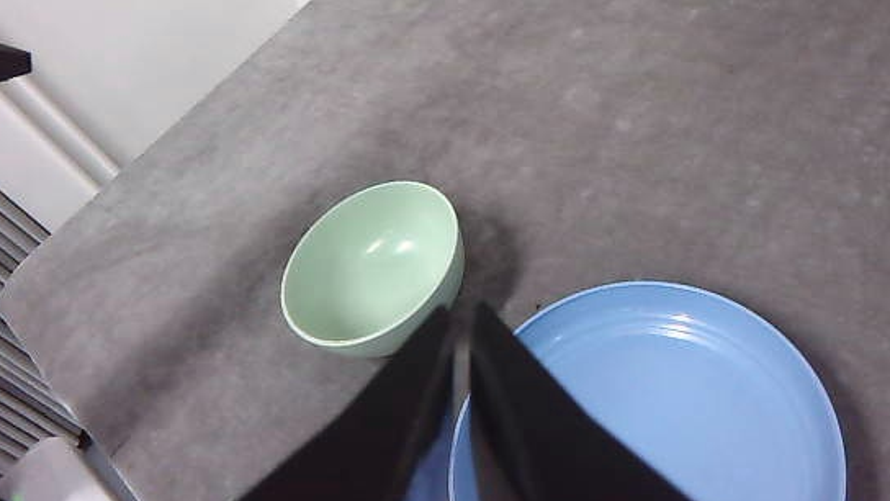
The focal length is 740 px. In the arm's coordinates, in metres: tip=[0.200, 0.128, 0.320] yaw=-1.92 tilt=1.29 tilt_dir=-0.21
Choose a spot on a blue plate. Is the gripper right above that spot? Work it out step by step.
Blue plate: pixel (658, 416)
Where the gripper would land: below the image
Gap right in the image ≈ -0.009 m
Gap up in the image ≈ 0.148 m
Image right, in the arm's axes = (cos(yaw), sin(yaw)) = (cos(-1.92), sin(-1.92)) = (-0.342, -0.940)
Image up, in the arm's axes = (-sin(yaw), cos(yaw)) = (0.940, -0.342)
Move = gap right × image right + gap up × image up = -0.009 × (-0.342, -0.940) + 0.148 × (0.940, -0.342) = (0.142, -0.042) m
Goal = tip + move = (0.200, 0.128) + (0.142, -0.042) = (0.342, 0.086) m
Length of the move = √(0.142² + (-0.042)²) = 0.148 m
Lined up (within 0.02 m)? 0.148 ≥ 0.02, so no
